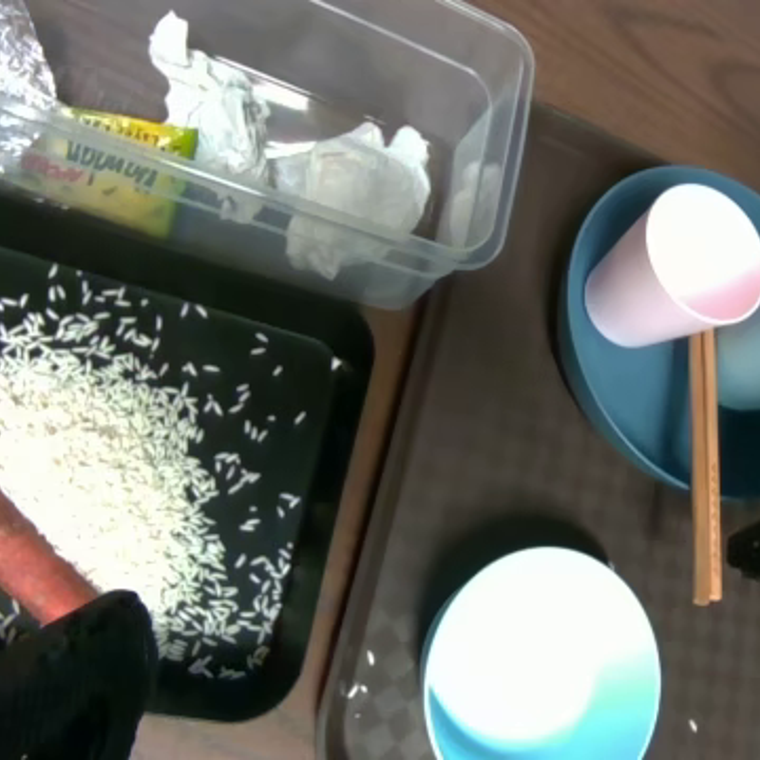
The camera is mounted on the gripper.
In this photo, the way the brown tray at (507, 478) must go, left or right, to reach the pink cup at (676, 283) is right.
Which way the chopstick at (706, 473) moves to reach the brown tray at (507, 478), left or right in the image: left.
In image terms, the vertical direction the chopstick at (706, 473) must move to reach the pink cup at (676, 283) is up.
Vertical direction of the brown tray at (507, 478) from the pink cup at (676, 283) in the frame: down
